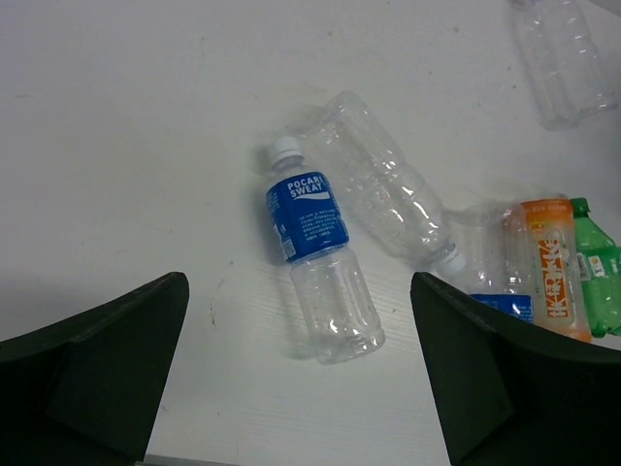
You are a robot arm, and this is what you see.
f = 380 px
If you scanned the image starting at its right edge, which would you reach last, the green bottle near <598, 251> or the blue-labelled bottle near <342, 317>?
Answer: the blue-labelled bottle
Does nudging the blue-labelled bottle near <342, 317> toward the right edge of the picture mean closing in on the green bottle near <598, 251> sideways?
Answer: yes
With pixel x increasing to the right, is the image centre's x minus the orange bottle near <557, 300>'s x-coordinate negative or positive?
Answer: negative
